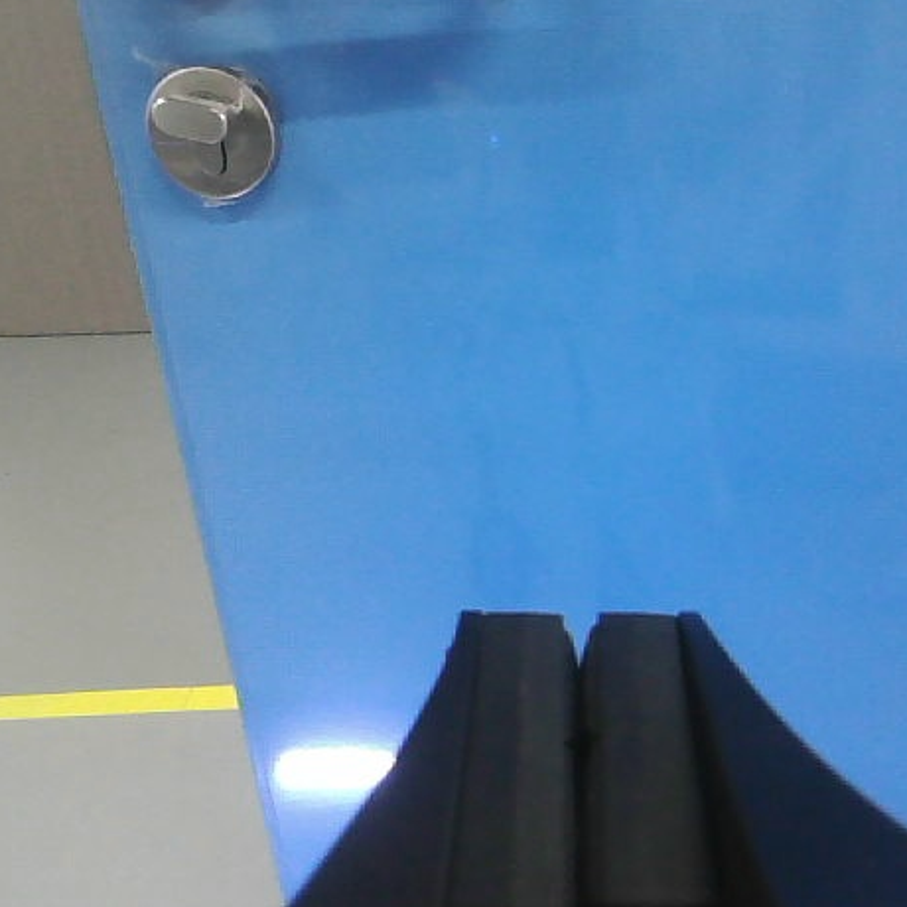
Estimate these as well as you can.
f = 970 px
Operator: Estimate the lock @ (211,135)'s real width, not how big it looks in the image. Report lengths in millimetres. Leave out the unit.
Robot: 49
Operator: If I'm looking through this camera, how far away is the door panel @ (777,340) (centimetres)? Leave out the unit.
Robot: 43.6
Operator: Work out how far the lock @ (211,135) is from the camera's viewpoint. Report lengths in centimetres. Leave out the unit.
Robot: 38.8
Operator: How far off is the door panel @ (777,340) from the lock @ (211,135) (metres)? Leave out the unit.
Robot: 0.251
